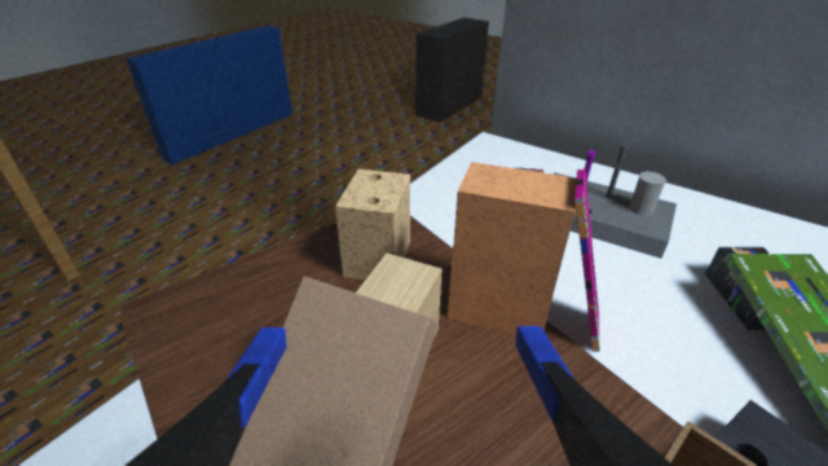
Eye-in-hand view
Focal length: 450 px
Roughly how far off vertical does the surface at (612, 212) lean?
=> 90°.
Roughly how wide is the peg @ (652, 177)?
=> 1 in.
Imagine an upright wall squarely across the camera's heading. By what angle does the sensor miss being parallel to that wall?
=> 37°.
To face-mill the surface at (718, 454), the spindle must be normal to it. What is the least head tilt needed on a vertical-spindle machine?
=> 89°.
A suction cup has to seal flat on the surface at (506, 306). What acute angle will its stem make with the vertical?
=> 90°.
